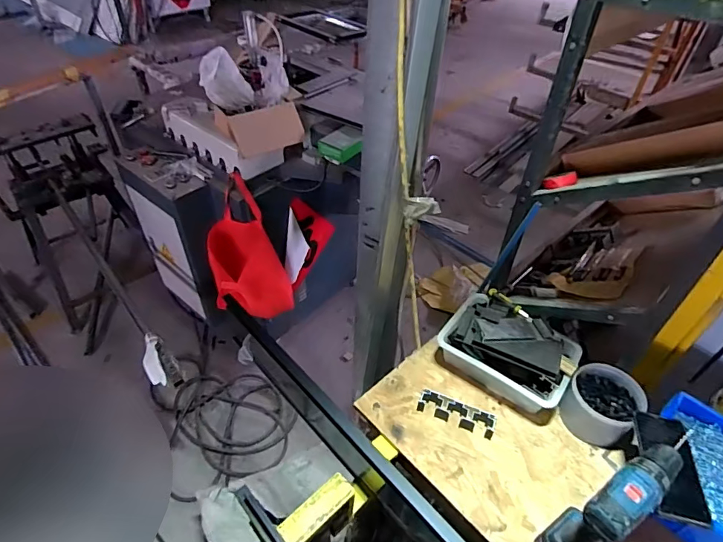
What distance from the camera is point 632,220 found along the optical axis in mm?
1108

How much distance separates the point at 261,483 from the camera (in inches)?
52.43

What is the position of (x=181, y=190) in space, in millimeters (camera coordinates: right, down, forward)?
(-574, -258, 1406)

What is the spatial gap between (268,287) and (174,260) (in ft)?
1.499

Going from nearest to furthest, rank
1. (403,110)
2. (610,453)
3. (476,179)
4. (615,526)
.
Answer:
(615,526) < (403,110) < (610,453) < (476,179)

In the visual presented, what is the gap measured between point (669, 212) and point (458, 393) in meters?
0.717

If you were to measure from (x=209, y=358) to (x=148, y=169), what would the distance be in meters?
0.896

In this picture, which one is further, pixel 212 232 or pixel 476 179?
pixel 476 179

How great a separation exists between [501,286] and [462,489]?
0.403m

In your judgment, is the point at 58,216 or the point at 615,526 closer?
the point at 615,526

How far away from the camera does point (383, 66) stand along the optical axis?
2.073 ft

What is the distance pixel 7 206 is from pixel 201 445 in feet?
4.543

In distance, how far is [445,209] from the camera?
287.9 cm

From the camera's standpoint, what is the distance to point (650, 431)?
720 mm

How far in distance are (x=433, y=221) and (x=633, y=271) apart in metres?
1.980

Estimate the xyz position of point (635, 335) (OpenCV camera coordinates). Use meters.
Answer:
(0.466, 0.110, 0.747)

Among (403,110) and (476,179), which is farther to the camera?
(476,179)

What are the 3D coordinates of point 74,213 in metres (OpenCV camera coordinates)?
(-1.319, -0.265, 2.023)

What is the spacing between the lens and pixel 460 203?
2.817 meters

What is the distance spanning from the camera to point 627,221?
3.643ft

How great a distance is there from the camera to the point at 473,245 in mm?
2623

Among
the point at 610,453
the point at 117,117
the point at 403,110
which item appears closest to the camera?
the point at 403,110

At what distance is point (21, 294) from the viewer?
2.139 m
